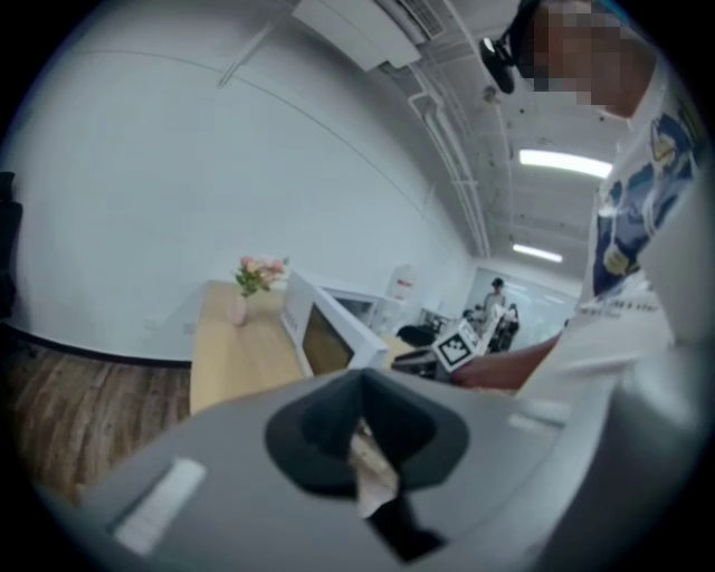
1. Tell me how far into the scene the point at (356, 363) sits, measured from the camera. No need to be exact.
10 inches
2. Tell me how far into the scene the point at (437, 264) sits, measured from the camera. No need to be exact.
127 inches
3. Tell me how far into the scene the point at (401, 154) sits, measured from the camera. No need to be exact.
71 inches
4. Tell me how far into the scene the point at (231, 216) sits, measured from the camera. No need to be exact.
34 inches
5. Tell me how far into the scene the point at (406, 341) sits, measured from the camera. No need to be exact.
55 inches
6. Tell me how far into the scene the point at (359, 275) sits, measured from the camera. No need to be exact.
72 inches
